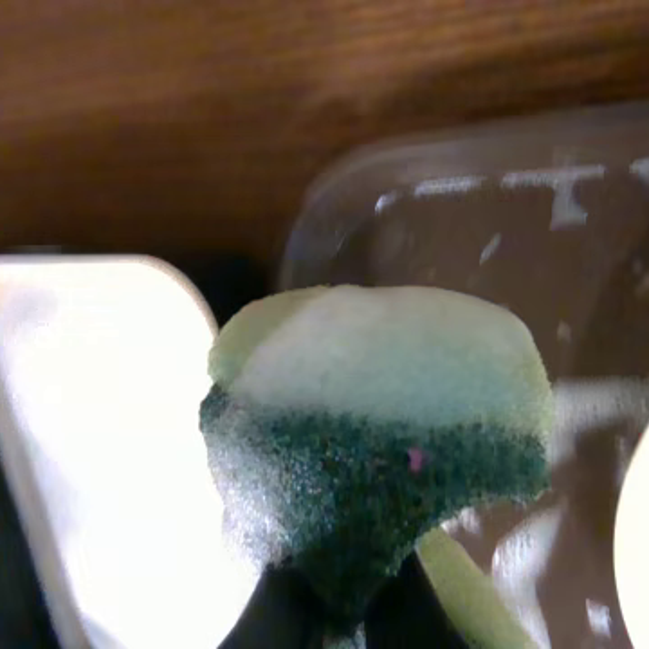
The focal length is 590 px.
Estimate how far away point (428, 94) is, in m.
0.16
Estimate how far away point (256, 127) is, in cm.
18.4
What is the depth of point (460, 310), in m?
0.08
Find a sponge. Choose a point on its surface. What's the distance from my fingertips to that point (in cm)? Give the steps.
Where the fingertips would meet: pixel (344, 533), depth ≈ 9.5 cm
Sponge: pixel (379, 402), depth ≈ 7.4 cm
Forward = object depth - fingertip depth = 7.4 - 9.5 = -2.1 cm
Right of the fingertips ≈ 0.5 cm
Down from the fingertips ≈ -2.4 cm
Total distance = √(forward² + right² + down²) = √((-2.1)² + 0.5² + (-2.4)²) = 3.2 cm
